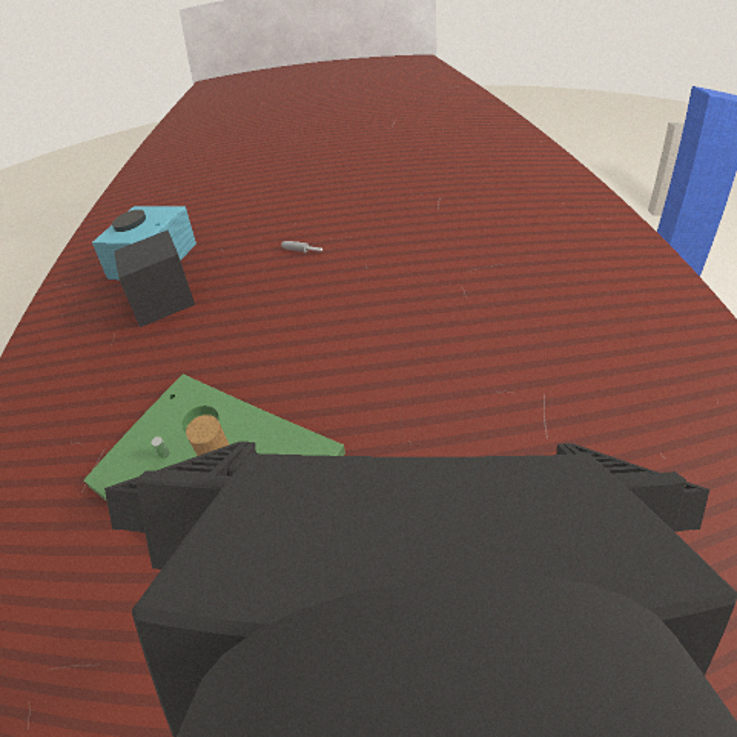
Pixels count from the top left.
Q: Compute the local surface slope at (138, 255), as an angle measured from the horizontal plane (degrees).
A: Around 0 deg
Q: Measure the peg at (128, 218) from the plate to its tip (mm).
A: Around 6 mm
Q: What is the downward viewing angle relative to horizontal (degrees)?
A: Around 46 deg
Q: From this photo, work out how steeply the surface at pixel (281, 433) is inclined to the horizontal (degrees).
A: Around 0 deg
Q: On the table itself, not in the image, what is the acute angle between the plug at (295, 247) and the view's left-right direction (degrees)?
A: Around 21 deg
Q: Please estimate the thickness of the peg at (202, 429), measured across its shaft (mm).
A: Around 18 mm
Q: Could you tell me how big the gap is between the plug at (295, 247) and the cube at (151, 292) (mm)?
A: Around 104 mm
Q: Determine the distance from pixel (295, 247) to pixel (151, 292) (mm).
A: Around 152 mm
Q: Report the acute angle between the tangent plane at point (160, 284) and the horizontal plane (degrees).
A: Around 90 deg
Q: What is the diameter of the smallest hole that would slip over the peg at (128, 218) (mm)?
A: Around 38 mm
